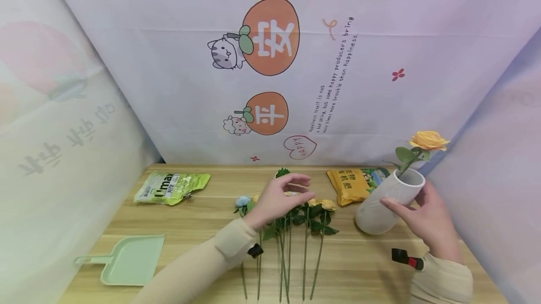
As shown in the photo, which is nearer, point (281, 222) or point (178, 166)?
point (281, 222)

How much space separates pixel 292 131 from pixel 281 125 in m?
0.046

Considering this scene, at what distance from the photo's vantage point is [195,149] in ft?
2.365

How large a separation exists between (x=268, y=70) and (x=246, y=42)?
0.080 metres

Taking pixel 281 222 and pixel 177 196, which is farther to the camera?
pixel 177 196

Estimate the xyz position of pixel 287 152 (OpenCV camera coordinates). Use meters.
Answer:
(0.078, 0.002, 0.712)

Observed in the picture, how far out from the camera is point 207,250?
379 mm

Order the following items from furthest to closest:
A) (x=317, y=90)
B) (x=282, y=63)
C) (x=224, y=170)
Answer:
(x=224, y=170) > (x=317, y=90) > (x=282, y=63)

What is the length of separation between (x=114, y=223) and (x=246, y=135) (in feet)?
1.606

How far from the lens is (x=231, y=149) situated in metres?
0.716

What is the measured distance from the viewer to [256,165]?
0.799 m

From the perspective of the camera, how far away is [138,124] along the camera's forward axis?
632mm

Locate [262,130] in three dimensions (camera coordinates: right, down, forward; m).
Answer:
(-0.010, -0.071, 0.625)

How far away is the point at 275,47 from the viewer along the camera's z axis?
0.440 metres

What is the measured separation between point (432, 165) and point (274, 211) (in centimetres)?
64.6

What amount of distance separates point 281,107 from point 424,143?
1.104ft

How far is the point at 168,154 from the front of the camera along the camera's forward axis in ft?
2.481

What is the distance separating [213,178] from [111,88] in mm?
411

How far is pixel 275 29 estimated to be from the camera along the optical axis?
41.7 centimetres

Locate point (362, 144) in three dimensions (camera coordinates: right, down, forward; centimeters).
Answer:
(32.6, -2.4, 67.8)

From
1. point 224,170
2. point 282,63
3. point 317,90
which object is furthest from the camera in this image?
point 224,170

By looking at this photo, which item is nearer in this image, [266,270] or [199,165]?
[266,270]

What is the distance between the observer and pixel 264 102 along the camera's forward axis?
55.2 centimetres
